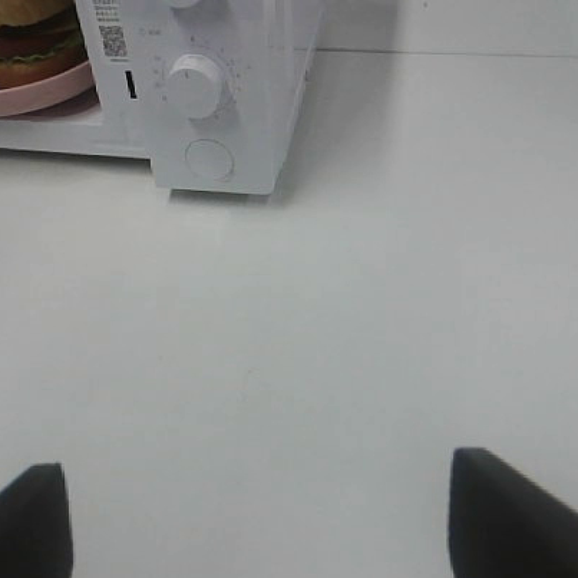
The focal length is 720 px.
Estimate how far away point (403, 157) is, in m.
0.58
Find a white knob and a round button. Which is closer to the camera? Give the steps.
White knob: at (195, 82), depth ~ 45.0 cm
Round button: at (211, 161), depth ~ 51.3 cm
Comparison: 45.0 < 51.3
Closer to the camera: white knob
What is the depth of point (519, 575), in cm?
9.4
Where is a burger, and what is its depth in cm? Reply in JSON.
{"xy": [7, 43], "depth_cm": 54.8}
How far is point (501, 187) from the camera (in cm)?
54.4
